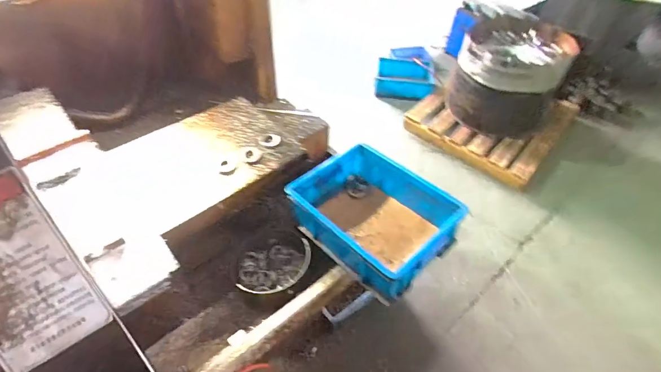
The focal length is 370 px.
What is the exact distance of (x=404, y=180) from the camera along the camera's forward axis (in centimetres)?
93.0

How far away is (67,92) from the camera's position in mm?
1145

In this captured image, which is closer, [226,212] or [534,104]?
[226,212]

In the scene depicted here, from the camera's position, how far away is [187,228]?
821mm

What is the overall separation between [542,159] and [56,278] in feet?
7.250

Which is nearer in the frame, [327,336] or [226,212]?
[226,212]

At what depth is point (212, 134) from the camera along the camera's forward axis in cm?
97.5

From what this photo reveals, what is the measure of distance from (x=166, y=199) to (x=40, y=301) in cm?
49.8

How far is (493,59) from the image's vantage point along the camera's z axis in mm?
1905

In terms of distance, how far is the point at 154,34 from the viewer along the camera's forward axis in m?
1.174

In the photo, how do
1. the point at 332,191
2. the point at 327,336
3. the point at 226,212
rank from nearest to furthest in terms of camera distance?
the point at 226,212 → the point at 332,191 → the point at 327,336

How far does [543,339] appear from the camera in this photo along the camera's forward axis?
148.8 cm

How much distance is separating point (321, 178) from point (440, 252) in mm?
339

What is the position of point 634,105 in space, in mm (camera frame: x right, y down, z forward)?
(1844, -487, 2248)

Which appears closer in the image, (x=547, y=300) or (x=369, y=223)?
(x=369, y=223)

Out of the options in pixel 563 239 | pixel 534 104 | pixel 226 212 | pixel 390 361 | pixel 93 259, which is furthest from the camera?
pixel 534 104

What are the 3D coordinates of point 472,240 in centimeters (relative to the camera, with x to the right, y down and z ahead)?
(79.2, 30.6, 206.1)

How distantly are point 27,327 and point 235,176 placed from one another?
1.896 ft

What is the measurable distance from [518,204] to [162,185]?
166.7cm

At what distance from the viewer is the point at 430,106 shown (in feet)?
7.451

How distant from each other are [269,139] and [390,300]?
49.6 cm

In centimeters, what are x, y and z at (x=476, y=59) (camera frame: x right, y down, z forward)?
(76.7, -66.6, 195.0)

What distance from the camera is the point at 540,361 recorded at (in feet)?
4.890
